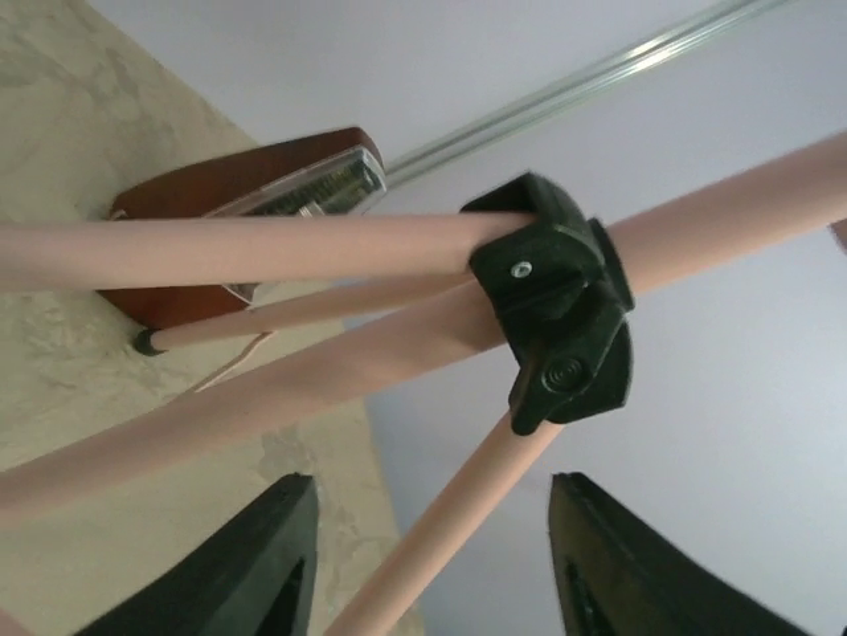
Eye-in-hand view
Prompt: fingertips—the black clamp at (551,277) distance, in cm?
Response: 5.1cm

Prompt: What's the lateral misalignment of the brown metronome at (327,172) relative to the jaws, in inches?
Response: 2.7in left

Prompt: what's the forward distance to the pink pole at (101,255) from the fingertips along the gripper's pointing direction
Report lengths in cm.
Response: 1.8cm

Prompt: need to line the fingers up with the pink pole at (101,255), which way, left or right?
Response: left

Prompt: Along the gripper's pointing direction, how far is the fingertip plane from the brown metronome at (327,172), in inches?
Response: 10.7in

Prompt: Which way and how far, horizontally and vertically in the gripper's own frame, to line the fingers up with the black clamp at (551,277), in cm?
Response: 2.5cm right, then 3.3cm up

